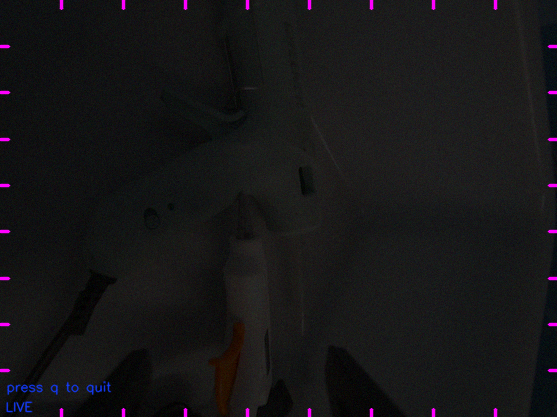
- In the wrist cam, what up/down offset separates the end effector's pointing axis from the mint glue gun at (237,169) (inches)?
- 1.8 inches up
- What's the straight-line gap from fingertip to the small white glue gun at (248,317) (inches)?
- 1.4 inches
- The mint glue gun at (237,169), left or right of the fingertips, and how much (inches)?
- 0.1 inches to the left
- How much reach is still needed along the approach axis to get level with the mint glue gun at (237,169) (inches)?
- 2.5 inches
